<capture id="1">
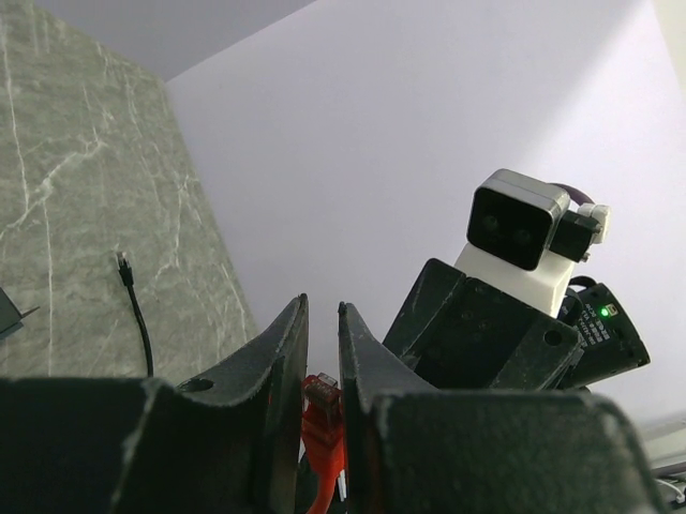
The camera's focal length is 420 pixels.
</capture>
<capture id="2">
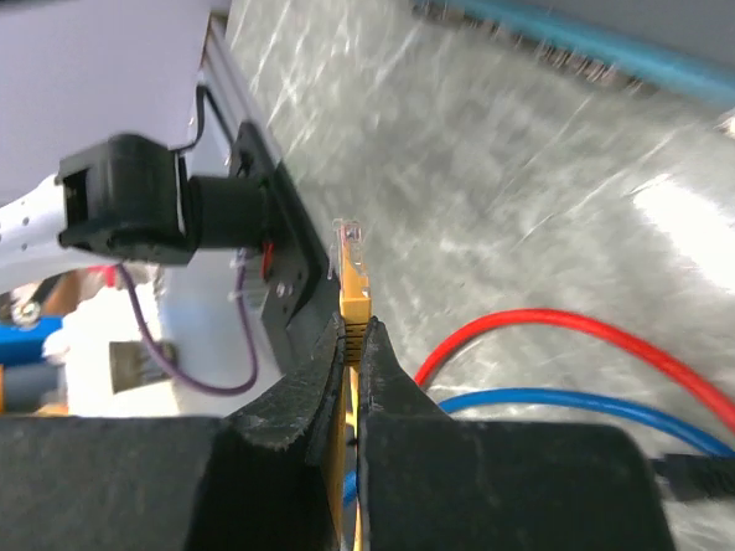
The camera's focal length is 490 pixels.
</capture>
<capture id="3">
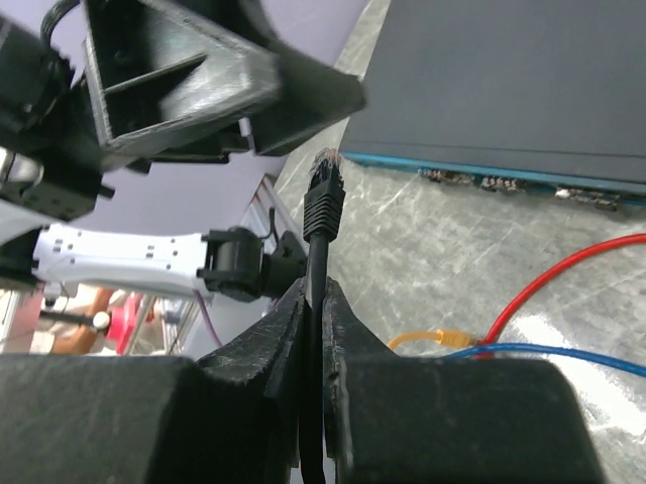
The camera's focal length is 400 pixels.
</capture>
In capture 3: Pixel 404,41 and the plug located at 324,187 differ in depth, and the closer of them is the plug located at 324,187.
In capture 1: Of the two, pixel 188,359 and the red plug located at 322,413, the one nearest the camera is the red plug located at 322,413.
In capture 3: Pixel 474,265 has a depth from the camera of 0.36 metres.
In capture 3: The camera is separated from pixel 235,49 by 0.14 metres.
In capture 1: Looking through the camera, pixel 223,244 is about 0.82 metres away.
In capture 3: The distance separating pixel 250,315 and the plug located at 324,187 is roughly 0.60 metres.
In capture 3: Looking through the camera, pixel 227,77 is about 0.14 metres away.
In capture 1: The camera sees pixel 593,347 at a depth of 0.26 metres.
